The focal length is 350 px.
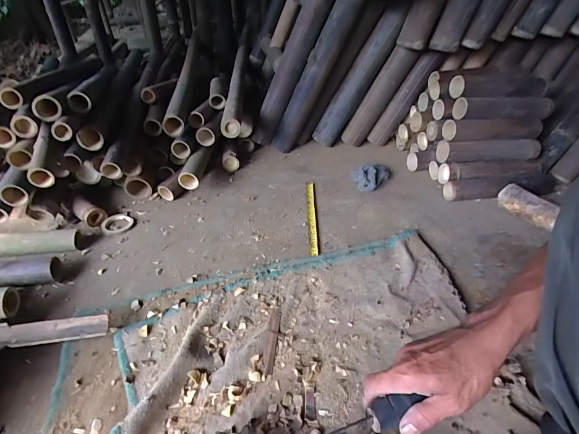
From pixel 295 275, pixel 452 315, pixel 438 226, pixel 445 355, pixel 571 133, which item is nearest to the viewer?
pixel 445 355

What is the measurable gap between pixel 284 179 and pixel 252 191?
12.4 centimetres

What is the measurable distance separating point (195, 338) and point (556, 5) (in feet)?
3.88

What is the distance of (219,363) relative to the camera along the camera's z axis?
58.3 centimetres

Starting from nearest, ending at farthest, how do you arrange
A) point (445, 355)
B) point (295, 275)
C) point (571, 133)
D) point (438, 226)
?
point (445, 355), point (295, 275), point (438, 226), point (571, 133)

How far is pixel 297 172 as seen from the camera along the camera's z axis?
1.07m

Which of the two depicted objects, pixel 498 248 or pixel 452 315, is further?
pixel 498 248

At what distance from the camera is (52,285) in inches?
27.88

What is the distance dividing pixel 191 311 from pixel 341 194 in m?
0.52

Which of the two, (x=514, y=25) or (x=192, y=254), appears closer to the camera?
(x=192, y=254)

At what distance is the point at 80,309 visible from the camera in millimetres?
665

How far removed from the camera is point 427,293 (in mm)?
704

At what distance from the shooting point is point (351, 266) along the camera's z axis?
0.76m

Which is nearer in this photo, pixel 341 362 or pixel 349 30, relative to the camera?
pixel 341 362

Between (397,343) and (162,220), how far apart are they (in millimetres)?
608

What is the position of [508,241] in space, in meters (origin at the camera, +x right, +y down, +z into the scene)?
(0.501, 0.056, 0.829)

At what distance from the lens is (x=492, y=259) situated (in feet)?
2.58

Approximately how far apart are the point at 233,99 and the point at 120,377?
0.76 metres

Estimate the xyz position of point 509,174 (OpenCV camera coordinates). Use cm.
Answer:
(58.3, -11.4, 95.5)

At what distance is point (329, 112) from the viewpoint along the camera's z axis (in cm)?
111.8

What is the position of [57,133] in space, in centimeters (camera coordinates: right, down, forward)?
(-48.1, -17.3, 69.5)

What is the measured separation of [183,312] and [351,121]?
78.8 cm

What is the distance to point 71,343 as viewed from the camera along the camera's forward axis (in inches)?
23.17
